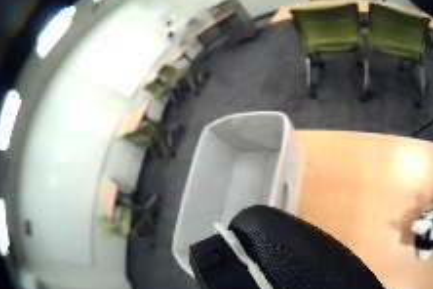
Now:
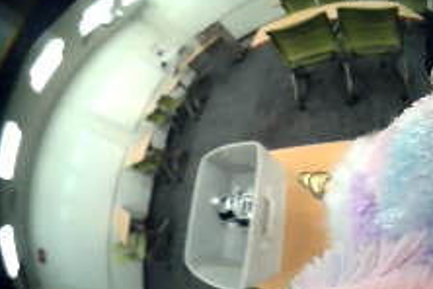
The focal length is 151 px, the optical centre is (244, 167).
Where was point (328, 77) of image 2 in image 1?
[343, 69]
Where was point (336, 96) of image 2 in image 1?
[350, 90]
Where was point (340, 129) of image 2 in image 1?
[350, 123]
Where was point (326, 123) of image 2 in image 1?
[336, 116]
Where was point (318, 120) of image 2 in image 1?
[328, 110]
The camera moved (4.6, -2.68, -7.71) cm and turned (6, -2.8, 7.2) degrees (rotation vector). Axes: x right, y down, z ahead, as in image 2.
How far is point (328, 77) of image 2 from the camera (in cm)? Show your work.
Same point in image 1: (343, 69)
Lens distortion: too large to triangulate
Estimated depth ≈ 122.7 cm
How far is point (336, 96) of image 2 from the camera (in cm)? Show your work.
Same point in image 1: (350, 90)
Lens distortion: too large to triangulate
Estimated depth ≈ 112.3 cm
